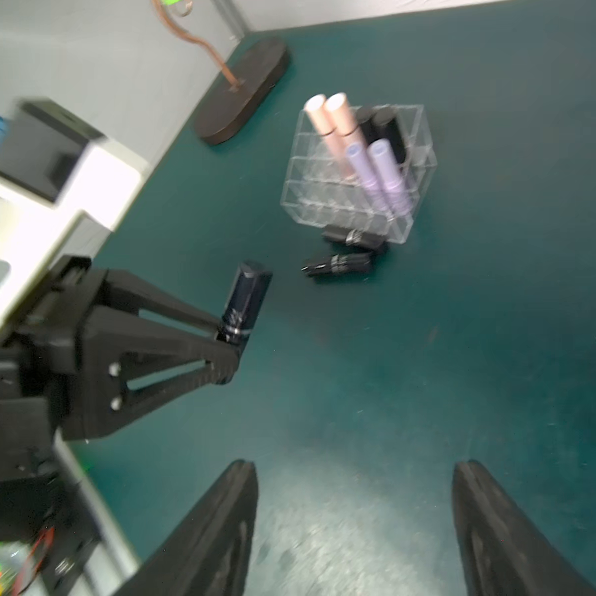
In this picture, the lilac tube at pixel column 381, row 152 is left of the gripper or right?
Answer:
right
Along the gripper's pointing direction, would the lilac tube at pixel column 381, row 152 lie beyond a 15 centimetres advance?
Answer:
yep
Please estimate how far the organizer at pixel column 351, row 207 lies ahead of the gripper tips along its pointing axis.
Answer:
32.8 centimetres
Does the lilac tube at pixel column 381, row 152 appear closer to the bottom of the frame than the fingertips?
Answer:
nope
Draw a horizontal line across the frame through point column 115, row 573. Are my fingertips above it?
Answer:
yep
